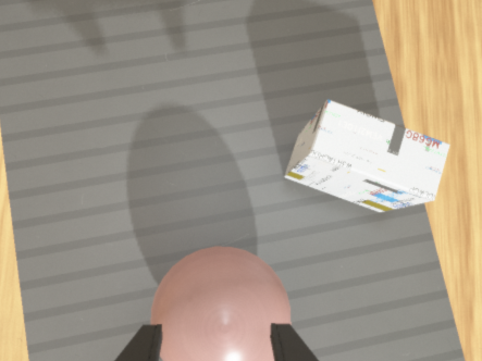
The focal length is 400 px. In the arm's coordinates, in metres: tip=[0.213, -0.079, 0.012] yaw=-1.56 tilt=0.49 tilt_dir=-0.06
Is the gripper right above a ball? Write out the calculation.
Ball: at (220, 318)
Going straight down, the gripper lands at: (214, 318)
Gap right in the picture ~ 0.003 m
Gap up in the picture ~ 0.001 m
Picture right, in the arm's axes = (cos(yaw), sin(yaw)) = (cos(-1.56), sin(-1.56)) = (0.011, -1.000)
Picture up, in the arm's axes = (-sin(yaw), cos(yaw)) = (1.000, 0.011)
Move = gap right * picture right + gap up * picture up = 0.003 * (0.011, -1.000) + 0.001 * (1.000, 0.011) = (0.001, -0.003) m
Goal = tip + move = (0.213, -0.079) + (0.001, -0.003) = (0.214, -0.082) m
Distance to move = sqrt(0.001**2 + (-0.003)**2) = 0.003 m
Lined up (within 0.02 m)? 0.003 < 0.02, so yes
